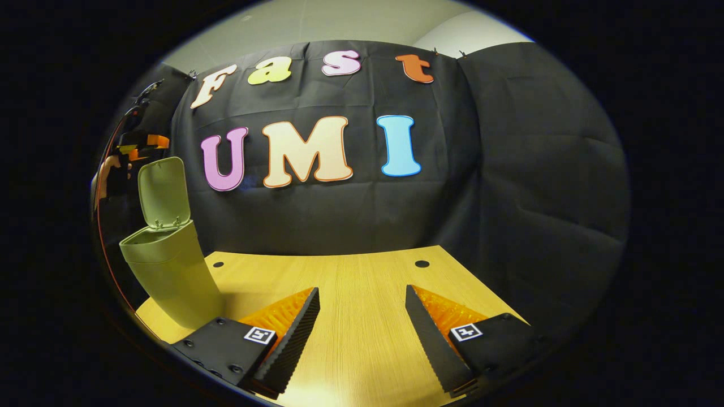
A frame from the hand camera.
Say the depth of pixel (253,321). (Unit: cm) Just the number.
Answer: 8.2
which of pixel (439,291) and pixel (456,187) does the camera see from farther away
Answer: pixel (456,187)
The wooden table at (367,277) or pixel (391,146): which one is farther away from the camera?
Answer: pixel (391,146)
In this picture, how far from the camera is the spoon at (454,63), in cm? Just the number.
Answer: No spoon visible
